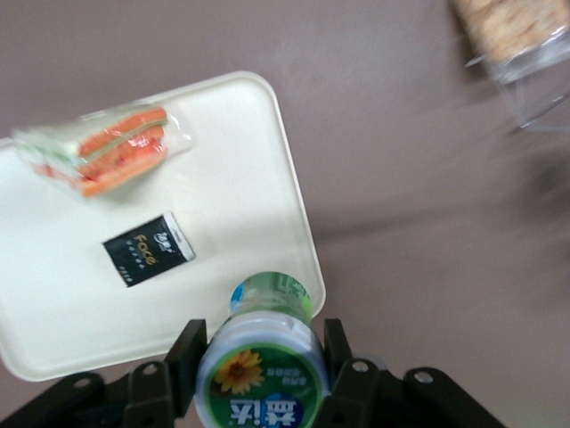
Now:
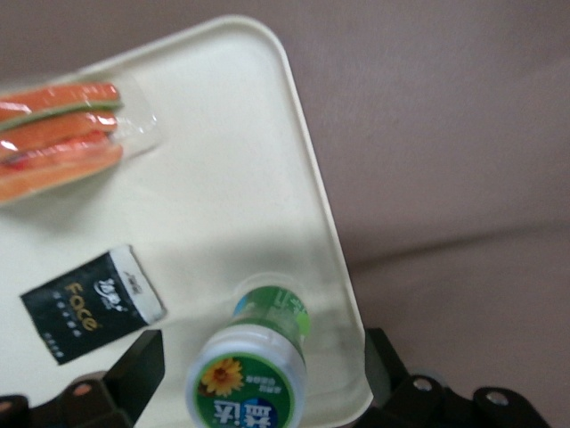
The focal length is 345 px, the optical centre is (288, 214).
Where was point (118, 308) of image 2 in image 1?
[169, 251]
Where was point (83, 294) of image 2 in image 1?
[146, 242]
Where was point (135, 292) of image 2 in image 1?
[179, 241]
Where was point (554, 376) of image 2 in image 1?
[427, 291]
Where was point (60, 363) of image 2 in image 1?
[129, 285]
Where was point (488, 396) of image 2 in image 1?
on the gripper
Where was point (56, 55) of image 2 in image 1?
[123, 86]
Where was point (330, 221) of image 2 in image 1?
[300, 198]
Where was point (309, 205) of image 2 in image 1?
[287, 188]
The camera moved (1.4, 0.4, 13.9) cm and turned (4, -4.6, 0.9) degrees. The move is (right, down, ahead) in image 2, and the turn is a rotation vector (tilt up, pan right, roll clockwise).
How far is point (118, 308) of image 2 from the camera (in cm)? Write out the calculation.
Same point in image 1: (169, 251)
Lens distortion: small
With the camera's turn undone = (169, 251) rotated by (-4, 4.6, -0.9) degrees = (199, 276)
Shift in x = 199 − 118 = 81 px
Pixels from centre = 199 − 288 = -89 px
Depth = (focal length × move right − pixels from centre × move ahead) / shift = (345 × 1.4 − (-89) × 13.9) / 81 = (483 − (-1237.1)) / 81 = 1720.1 / 81 = 21.2 cm
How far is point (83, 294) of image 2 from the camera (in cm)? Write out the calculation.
Same point in image 1: (146, 242)
Lens distortion: small
With the camera's turn undone = (146, 242) rotated by (-4, 4.6, -0.9) degrees = (177, 267)
Shift in x = 177 − 83 = 94 px
Pixels from centre = 177 − 288 = -111 px
Depth = (focal length × move right − pixels from centre × move ahead) / shift = (345 × 1.4 − (-111) × 13.9) / 94 = (483 − (-1542.9)) / 94 = 2025.9 / 94 = 21.6 cm
